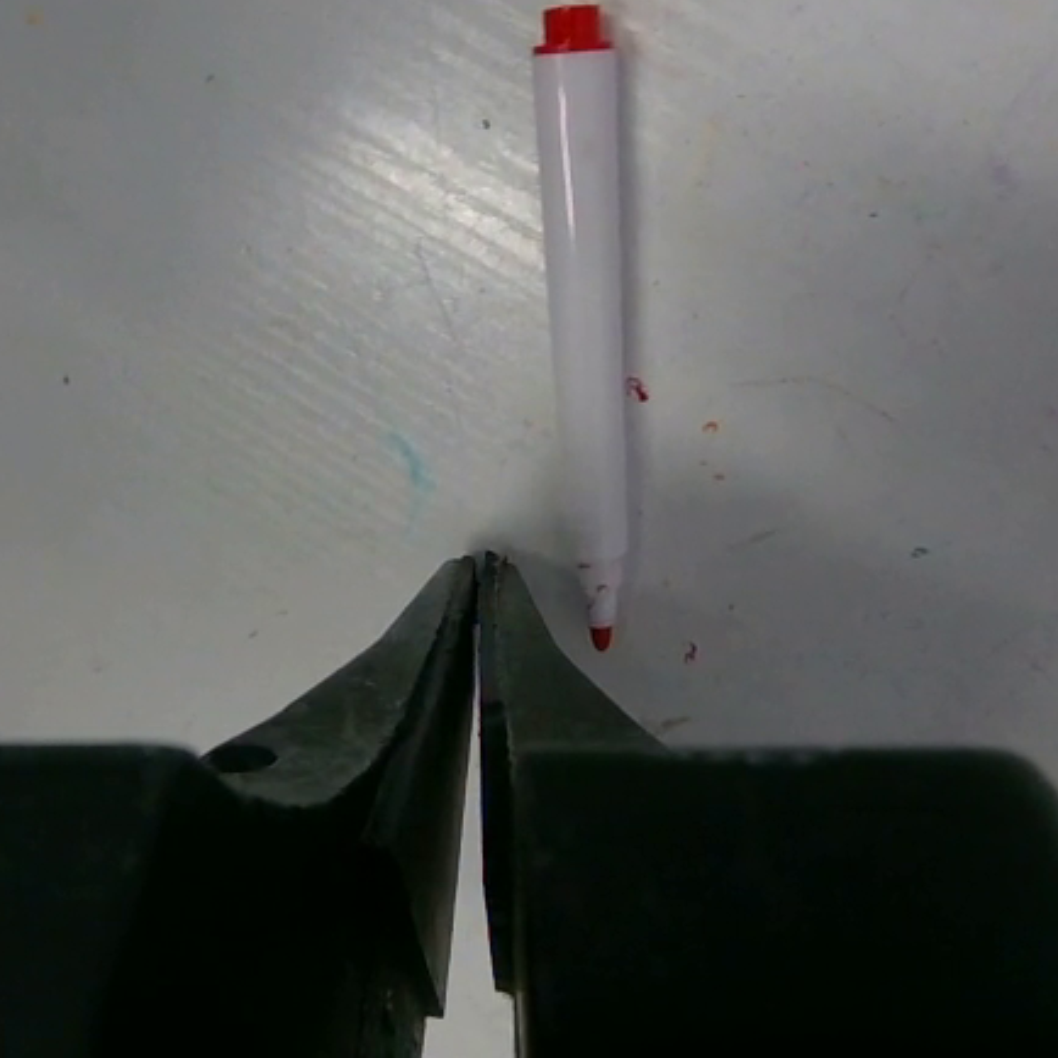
How big is the white pen seen at [576, 59] along its longest side, in centimeters? Digits only.
8.6
please estimate depth for the white pen seen at [576, 59]
Give it in centimeters. Digits only.
11.3
